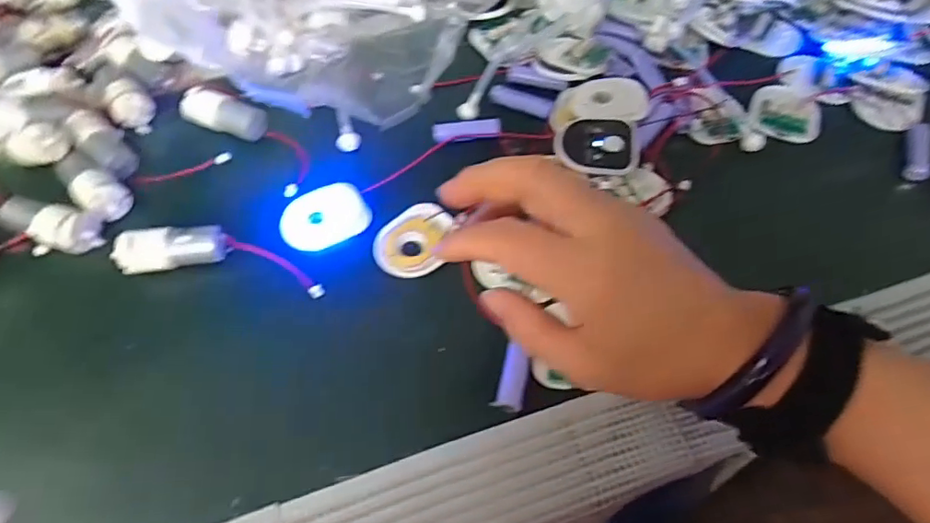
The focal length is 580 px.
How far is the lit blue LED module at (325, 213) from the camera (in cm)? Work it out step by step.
Edges: (280, 235), (364, 199)
Real size ≈ 6.4 cm
Apparent size = √((364 - 280)² + (235 - 199)²) = 91 px
Depth = focal length · real size / apparent size = 580 · 6.4 / 91 = 40.8 cm
